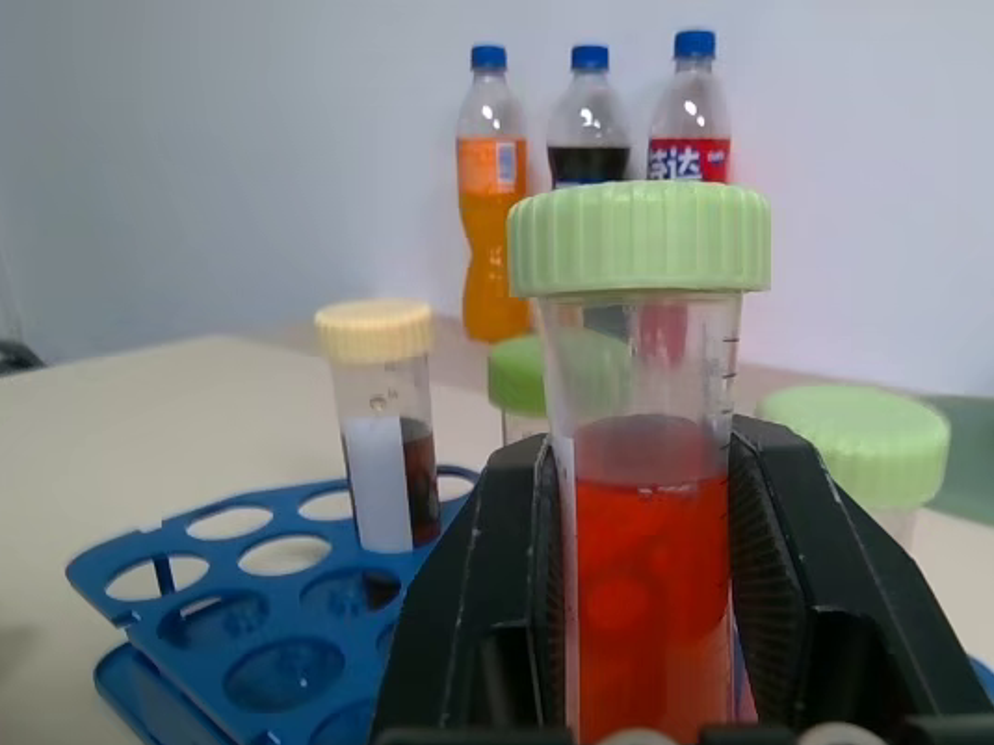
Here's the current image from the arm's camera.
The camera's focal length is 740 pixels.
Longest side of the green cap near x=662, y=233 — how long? 30 millimetres
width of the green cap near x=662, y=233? 11 millimetres
